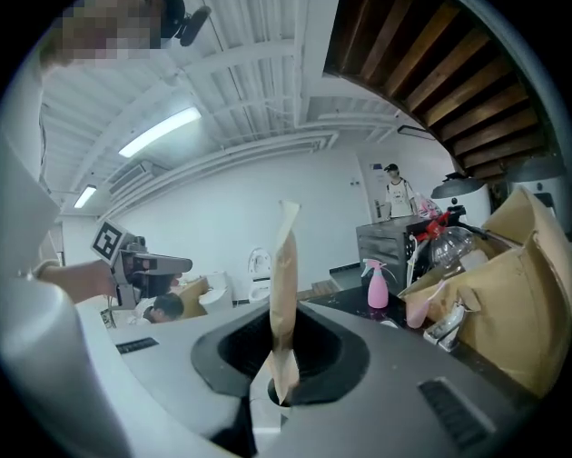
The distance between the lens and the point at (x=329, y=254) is 2.3 m.
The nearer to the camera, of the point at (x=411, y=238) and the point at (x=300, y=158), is the point at (x=411, y=238).
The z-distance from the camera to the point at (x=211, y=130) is 1.7 m.
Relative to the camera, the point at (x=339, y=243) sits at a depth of 2.3 m.
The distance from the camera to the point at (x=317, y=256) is 2.3 m.
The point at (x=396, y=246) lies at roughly 0.6 m from the camera.
